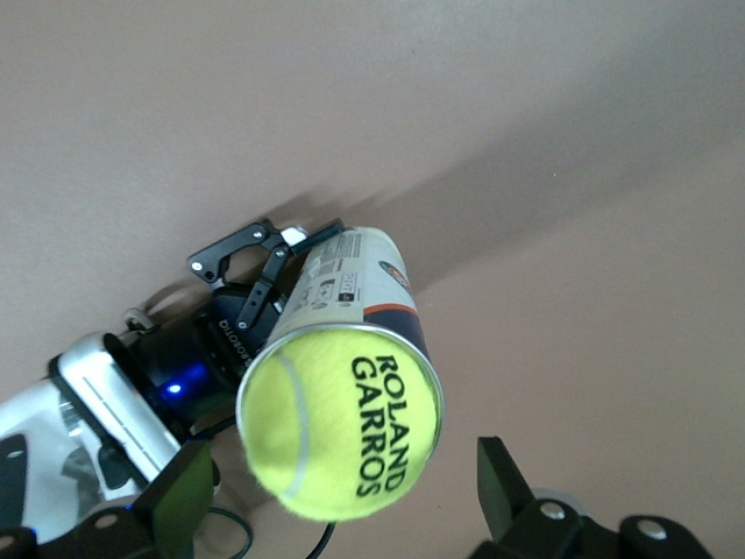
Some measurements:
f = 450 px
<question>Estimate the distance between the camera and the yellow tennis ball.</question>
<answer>Close to 13.6 centimeters.</answer>
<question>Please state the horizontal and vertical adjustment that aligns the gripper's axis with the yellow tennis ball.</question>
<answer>Move the gripper 0.0 centimeters left and 2.0 centimeters up.</answer>
